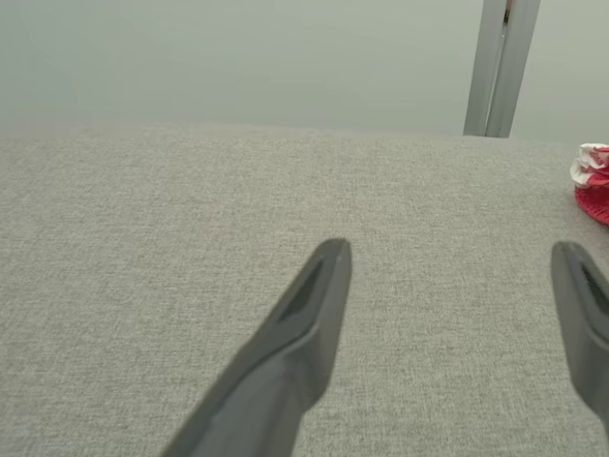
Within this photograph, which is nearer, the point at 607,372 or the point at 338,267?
the point at 607,372

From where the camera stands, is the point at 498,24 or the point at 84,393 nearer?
the point at 84,393

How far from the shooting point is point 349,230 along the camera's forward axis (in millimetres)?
302

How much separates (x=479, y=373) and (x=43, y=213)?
265mm

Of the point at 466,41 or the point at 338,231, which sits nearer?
the point at 338,231

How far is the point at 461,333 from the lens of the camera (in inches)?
9.09

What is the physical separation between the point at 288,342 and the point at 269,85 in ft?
2.287

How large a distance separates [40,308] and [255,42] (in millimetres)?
532

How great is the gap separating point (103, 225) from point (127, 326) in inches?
3.41

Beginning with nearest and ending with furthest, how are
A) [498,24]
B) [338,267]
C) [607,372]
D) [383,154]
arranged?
1. [607,372]
2. [338,267]
3. [383,154]
4. [498,24]

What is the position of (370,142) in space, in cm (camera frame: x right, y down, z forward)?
(5.6, -7.3, 42.3)

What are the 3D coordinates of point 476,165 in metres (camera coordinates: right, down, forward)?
(0.133, -0.050, 0.377)

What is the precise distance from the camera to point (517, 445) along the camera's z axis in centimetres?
18.5

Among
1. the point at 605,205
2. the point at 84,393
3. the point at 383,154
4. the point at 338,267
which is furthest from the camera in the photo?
the point at 383,154

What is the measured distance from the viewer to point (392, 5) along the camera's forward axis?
2.150 feet

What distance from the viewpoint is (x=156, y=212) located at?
328mm

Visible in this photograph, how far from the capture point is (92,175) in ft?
1.218

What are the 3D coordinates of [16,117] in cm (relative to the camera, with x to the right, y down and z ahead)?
(-39.4, -15.7, 81.3)

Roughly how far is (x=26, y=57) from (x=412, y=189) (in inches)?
25.16

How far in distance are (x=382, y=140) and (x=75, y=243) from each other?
23.7 centimetres

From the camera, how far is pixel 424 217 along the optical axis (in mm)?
309

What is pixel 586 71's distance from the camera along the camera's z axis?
26.05 inches

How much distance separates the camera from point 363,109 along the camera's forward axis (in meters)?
0.742
